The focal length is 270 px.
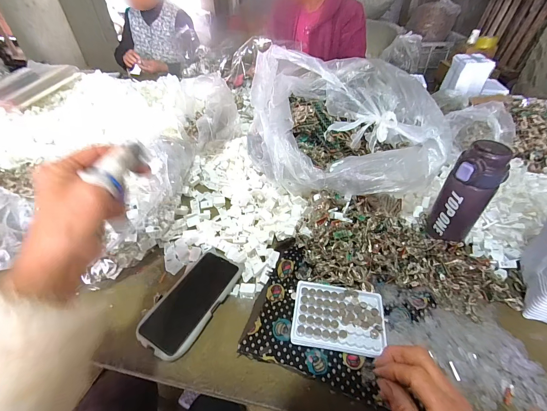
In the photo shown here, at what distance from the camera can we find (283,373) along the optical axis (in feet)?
1.169

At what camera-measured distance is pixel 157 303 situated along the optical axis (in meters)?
0.424

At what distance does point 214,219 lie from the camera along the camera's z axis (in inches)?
22.12

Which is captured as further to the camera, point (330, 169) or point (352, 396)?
point (330, 169)

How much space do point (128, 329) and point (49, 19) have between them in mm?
2213

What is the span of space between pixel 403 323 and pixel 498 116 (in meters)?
0.537

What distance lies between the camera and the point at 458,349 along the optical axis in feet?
1.219

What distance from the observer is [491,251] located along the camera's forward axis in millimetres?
496

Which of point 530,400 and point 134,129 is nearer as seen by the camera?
point 530,400

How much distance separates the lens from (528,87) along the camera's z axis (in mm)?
1818

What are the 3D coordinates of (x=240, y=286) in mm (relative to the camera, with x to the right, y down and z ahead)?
(-54, 134, 449)

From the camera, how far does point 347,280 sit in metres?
0.443

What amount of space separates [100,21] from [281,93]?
215.0 centimetres

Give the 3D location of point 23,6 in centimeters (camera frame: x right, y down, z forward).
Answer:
(-153.7, -122.2, 165.8)

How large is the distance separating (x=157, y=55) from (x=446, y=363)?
172.4 centimetres

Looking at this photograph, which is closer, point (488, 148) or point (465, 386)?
point (465, 386)

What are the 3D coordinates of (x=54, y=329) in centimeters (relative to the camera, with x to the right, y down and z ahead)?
(-16.3, 9.2, 20.1)

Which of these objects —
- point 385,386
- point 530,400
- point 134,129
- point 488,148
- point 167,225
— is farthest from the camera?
point 134,129

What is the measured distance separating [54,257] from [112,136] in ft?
2.030

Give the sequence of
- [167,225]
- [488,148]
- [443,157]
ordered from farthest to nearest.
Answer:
[167,225]
[443,157]
[488,148]

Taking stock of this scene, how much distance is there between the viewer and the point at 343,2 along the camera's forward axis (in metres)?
1.158

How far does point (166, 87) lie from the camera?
2.991 ft

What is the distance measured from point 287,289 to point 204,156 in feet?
1.396
